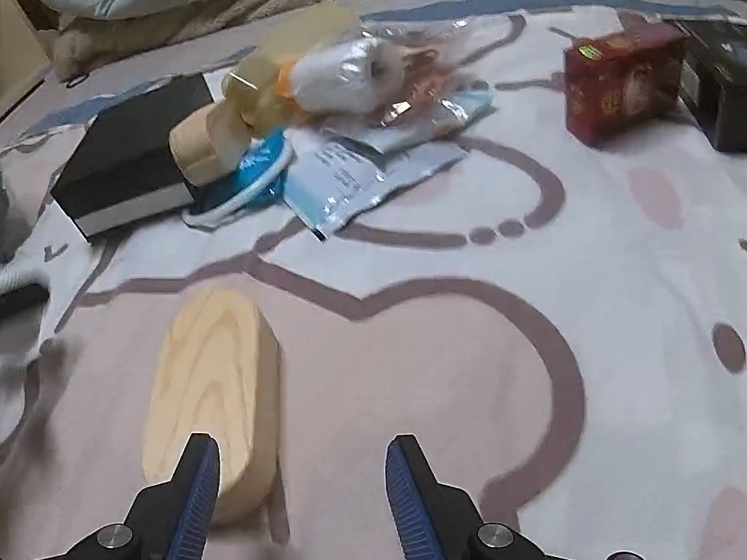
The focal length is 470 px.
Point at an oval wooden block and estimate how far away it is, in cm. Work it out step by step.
Position in the image: (216, 393)
Edge pixels: (147, 402), (281, 408)
Span in pixels = sqrt((281 - 147)^2 + (408 - 402)^2) = 134 px
Physical span: about 5.0 cm
Depth = focal length * physical span / span in pixels = 470 * 5.0 / 134 = 17.5 cm
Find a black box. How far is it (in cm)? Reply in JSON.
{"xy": [133, 169], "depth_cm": 25.6}
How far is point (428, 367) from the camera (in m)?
0.161
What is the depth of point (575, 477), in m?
0.119
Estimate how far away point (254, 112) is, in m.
0.293
